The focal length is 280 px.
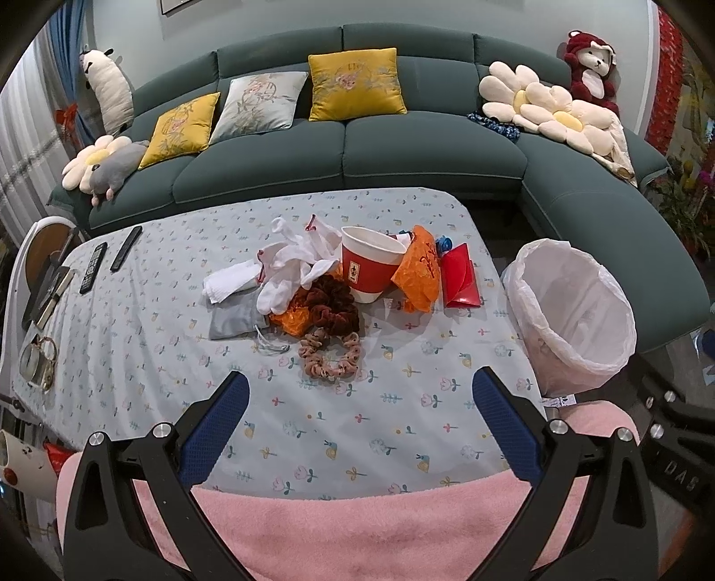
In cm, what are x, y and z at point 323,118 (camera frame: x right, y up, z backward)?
(-15.8, 77.1, -105.4)

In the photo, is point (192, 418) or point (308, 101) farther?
point (308, 101)

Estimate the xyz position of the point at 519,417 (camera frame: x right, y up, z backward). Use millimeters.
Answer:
(53, -42, -73)

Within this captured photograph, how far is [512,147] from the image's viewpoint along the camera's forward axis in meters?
0.843

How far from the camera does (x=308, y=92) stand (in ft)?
3.474

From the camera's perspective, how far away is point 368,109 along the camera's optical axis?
1014 mm

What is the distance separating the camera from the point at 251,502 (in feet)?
0.668

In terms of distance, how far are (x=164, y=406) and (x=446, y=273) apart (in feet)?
1.457

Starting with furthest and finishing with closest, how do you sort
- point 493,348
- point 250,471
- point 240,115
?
point 240,115
point 493,348
point 250,471

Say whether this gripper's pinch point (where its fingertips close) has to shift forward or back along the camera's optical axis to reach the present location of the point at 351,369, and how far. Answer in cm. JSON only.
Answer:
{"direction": "forward", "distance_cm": 17.4}

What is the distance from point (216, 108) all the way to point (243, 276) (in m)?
1.302

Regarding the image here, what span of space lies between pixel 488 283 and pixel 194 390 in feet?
1.454

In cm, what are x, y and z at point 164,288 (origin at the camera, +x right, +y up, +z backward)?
(-35.9, 0.3, -41.7)

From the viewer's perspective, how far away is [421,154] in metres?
0.841

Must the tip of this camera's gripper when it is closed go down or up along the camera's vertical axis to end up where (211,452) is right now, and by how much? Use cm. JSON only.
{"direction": "down", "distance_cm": 2.1}

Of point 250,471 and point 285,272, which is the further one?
point 285,272

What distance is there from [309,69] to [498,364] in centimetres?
146.9

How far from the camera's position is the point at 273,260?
35.1cm

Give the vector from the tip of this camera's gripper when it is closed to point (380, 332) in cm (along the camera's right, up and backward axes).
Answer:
(2.8, -1.8, -21.4)

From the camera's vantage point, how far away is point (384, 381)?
303mm

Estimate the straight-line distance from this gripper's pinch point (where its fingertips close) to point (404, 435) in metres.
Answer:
0.184

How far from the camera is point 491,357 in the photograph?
30.9cm

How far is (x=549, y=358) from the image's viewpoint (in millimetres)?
291

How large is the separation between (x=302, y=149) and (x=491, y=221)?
0.891m

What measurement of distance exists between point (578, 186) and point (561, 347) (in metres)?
0.749

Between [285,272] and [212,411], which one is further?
[285,272]

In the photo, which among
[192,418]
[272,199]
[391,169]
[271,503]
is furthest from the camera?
[391,169]
